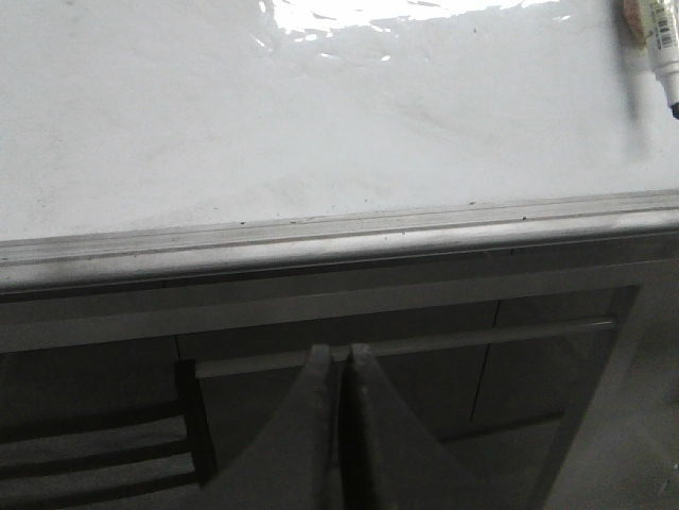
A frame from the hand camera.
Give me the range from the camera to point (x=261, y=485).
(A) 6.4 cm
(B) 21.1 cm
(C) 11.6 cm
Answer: (A)
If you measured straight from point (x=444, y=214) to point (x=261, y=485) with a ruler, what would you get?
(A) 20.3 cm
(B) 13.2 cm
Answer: (A)
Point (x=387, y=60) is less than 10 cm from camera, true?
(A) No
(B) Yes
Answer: (A)
